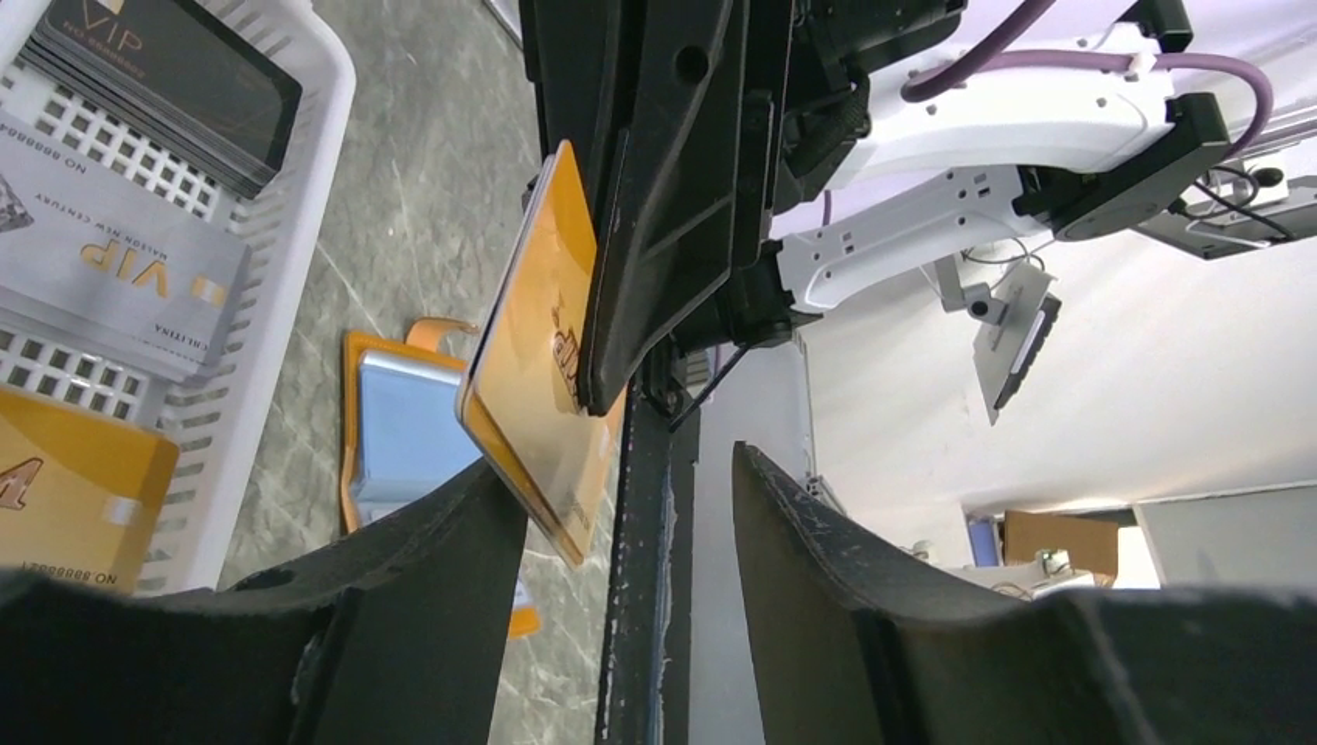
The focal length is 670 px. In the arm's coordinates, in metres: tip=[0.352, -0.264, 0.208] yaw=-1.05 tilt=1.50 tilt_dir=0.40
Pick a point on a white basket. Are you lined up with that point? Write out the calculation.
White basket: pixel (211, 418)
Where the gripper would land if it went straight down: (598, 462)
Offset right in the picture ≈ -0.015 m
Offset up in the picture ≈ 0.047 m
Picture right, in the arm's axes = (cos(yaw), sin(yaw)) = (cos(-1.05), sin(-1.05)) = (0.498, -0.867)
Picture up, in the arm's axes = (-sin(yaw), cos(yaw)) = (0.867, 0.498)
Move = offset right × picture right + offset up × picture up = -0.015 × (0.498, -0.867) + 0.047 × (0.867, 0.498) = (0.033, 0.036) m
New position = tip + move = (0.352, -0.264) + (0.033, 0.036) = (0.385, -0.228) m
Distance to move = √(0.033² + 0.036²) = 0.049 m
Lined up (within 0.02 m)? 0.049 ≥ 0.02, so no
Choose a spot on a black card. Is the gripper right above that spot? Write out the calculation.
Black card: pixel (157, 39)
Where the gripper would land if it went straight down: (598, 462)
Offset right in the picture ≈ -0.083 m
Offset up in the picture ≈ 0.185 m
Picture right, in the arm's axes = (cos(yaw), sin(yaw)) = (cos(-1.05), sin(-1.05)) = (0.498, -0.867)
Picture up, in the arm's axes = (-sin(yaw), cos(yaw)) = (0.867, 0.498)
Move = offset right × picture right + offset up × picture up = -0.083 × (0.498, -0.867) + 0.185 × (0.867, 0.498) = (0.119, 0.164) m
New position = tip + move = (0.352, -0.264) + (0.119, 0.164) = (0.471, -0.100) m
Distance to move = √(0.119² + 0.164²) = 0.203 m
Lined up (within 0.02 m)? 0.203 ≥ 0.02, so no
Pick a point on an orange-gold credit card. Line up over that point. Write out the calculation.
Orange-gold credit card: pixel (545, 443)
Where the gripper would land if it went straight down: (598, 462)
Offset right in the picture ≈ -0.028 m
Offset up in the picture ≈ -0.009 m (as if seen from straight overhead; perspective puts the point's pixel above the landing spot)
Picture right, in the arm's axes = (cos(yaw), sin(yaw)) = (cos(-1.05), sin(-1.05)) = (0.498, -0.867)
Picture up, in the arm's axes = (-sin(yaw), cos(yaw)) = (0.867, 0.498)
Move = offset right × picture right + offset up × picture up = -0.028 × (0.498, -0.867) + (-0.009) × (0.867, 0.498) = (-0.022, 0.020) m
New position = tip + move = (0.352, -0.264) + (-0.022, 0.020) = (0.330, -0.244) m
Distance to move = √((-0.022)² + 0.020²) = 0.030 m
Lined up to begin with (within 0.02 m)? 0.030 ≥ 0.02, so no
